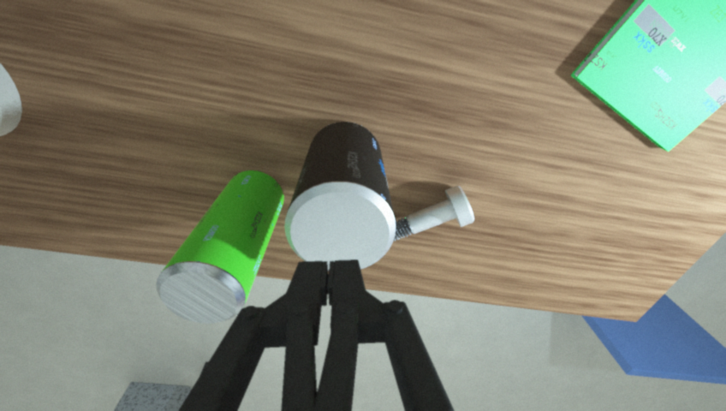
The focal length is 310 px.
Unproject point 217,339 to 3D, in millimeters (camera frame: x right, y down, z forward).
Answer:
(-679, 627, 1439)

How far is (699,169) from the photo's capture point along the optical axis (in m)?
0.302

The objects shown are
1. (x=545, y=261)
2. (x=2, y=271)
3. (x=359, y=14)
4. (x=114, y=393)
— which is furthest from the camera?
(x=114, y=393)

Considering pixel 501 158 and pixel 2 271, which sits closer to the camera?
pixel 501 158

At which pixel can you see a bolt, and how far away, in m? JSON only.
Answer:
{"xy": [437, 214], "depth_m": 0.289}

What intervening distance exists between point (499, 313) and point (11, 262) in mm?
1987

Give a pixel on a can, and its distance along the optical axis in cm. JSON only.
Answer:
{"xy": [342, 199], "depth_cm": 16.8}

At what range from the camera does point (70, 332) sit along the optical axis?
4.550 feet

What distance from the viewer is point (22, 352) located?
1451mm

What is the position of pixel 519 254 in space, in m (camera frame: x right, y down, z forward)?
(0.179, 0.057, 0.353)

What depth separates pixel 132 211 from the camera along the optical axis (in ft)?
1.017

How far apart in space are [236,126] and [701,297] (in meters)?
2.020

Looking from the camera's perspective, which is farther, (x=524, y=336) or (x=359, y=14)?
(x=524, y=336)

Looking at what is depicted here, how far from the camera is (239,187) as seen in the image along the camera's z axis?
0.255m

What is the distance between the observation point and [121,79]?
0.806 ft

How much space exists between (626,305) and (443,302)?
98.8 centimetres

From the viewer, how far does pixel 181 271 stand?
0.580 feet

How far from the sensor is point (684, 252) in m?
0.358

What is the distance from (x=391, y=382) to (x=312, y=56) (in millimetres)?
1797
